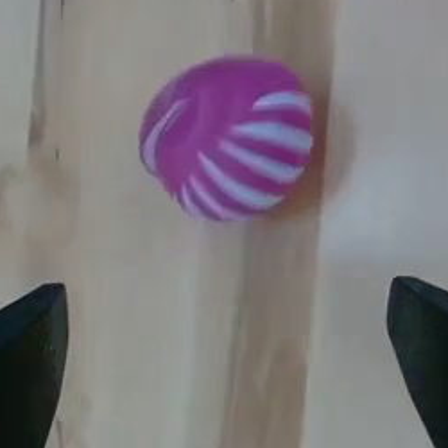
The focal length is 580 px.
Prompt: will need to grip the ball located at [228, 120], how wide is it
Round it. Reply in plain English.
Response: The width across the ball located at [228, 120] works out to 5 cm.

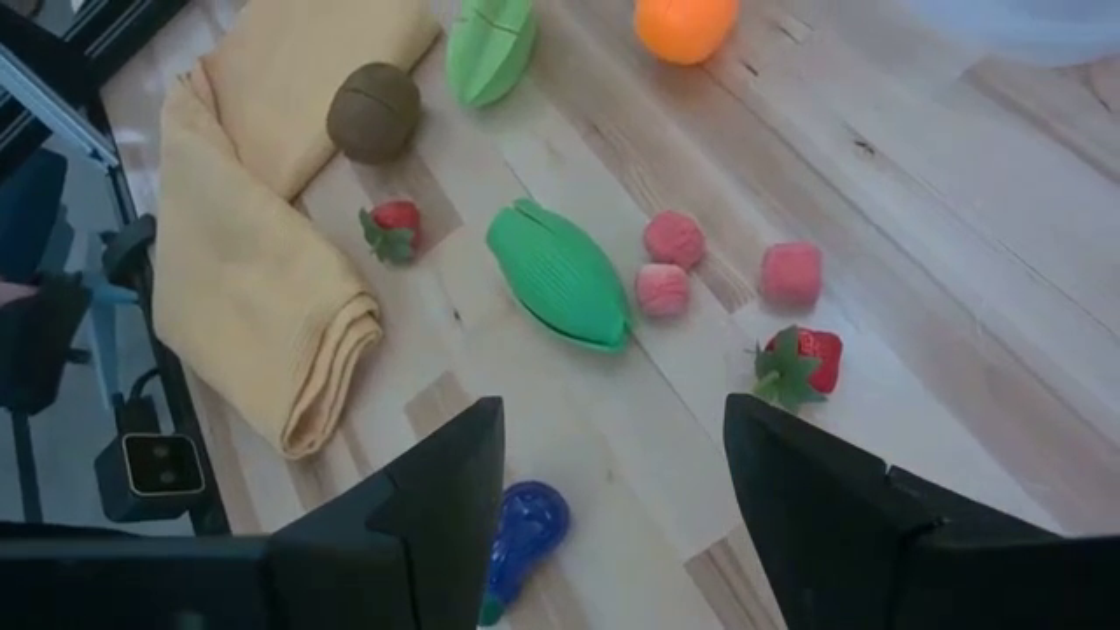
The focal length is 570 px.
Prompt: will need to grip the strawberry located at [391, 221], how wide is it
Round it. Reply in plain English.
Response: The width across the strawberry located at [391, 221] works out to 3 cm.

